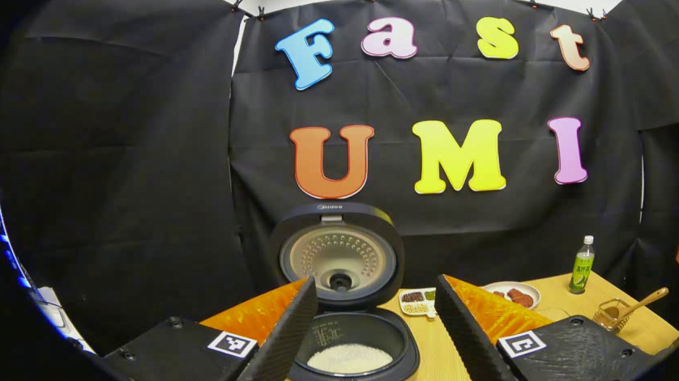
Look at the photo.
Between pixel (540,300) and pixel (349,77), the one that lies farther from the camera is pixel (349,77).
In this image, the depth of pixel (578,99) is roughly 66.3 cm.
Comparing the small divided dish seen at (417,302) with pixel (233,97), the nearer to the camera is the small divided dish seen at (417,302).
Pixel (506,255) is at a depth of 82.3 cm.
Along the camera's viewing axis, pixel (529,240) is 79.6 cm out.
